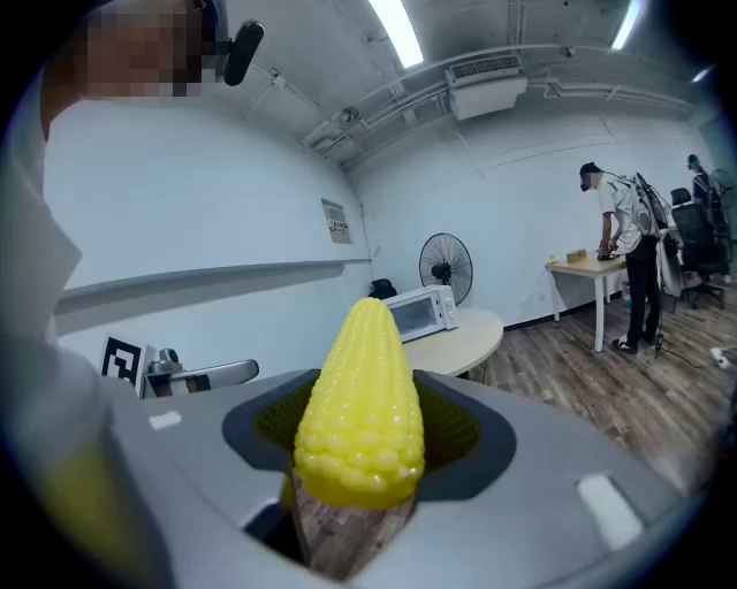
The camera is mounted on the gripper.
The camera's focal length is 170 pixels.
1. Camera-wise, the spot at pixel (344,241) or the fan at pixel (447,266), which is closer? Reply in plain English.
Of the spot at pixel (344,241) and the fan at pixel (447,266), nearest the camera position is the fan at pixel (447,266).
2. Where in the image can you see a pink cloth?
This image doesn't seem to have a pink cloth in it.
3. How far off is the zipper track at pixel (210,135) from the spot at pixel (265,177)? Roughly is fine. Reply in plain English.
I can't find the zipper track in this picture.
